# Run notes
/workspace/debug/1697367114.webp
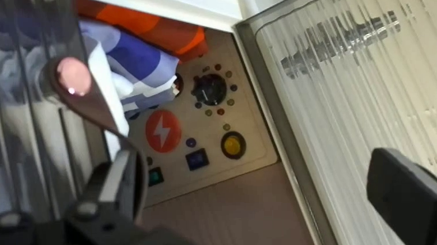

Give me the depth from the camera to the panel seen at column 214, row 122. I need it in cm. 35.9
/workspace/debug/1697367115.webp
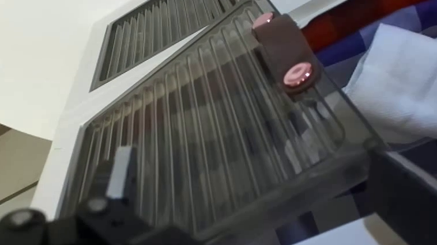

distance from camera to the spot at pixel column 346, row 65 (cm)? 38.8
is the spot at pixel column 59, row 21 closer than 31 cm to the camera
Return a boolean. False
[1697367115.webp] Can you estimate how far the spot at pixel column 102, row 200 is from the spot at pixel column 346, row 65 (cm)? 31.9
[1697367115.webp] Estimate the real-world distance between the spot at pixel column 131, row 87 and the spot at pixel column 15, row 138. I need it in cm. 135.4
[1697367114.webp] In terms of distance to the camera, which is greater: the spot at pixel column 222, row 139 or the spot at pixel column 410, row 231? spot at pixel column 222, row 139
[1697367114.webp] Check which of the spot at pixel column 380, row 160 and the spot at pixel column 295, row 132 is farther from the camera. spot at pixel column 295, row 132
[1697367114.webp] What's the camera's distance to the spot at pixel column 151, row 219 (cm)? 38.8
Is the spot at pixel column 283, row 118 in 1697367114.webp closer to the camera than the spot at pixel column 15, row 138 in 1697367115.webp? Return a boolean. True
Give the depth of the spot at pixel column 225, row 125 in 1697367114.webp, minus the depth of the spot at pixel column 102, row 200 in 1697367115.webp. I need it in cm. 24.0
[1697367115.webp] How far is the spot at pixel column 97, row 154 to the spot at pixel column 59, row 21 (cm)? 41.8
